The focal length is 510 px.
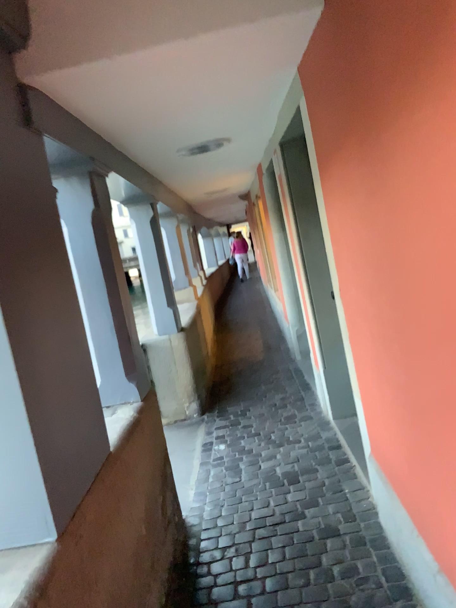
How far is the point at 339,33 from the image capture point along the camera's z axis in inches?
56.1

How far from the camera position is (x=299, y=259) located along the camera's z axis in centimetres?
357

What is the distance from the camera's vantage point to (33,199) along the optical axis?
4.98 ft

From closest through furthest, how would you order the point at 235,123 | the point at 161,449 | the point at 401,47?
the point at 401,47, the point at 161,449, the point at 235,123

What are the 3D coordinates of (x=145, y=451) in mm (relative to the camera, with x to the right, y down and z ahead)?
(-371, 697, 2301)

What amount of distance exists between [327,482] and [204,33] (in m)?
2.28

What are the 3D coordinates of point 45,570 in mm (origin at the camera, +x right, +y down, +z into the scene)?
(-436, 654, 1219)

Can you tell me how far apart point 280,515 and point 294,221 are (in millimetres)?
1925

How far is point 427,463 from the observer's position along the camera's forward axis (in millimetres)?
1406

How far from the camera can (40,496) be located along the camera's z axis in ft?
4.32

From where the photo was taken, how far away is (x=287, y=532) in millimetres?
2395

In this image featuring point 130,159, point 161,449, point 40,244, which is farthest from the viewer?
point 130,159

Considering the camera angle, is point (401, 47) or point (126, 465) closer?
point (401, 47)

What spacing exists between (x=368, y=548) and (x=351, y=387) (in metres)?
1.24

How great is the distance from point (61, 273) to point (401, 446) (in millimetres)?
1259

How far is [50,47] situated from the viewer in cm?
159

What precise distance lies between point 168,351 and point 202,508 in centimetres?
168

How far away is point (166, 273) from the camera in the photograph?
14.2 ft

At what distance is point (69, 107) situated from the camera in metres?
1.91

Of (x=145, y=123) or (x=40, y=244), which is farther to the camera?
(x=145, y=123)

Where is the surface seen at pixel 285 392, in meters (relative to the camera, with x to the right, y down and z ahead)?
(0.50, 0.81, 4.36)

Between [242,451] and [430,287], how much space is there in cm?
260

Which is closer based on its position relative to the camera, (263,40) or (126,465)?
(263,40)
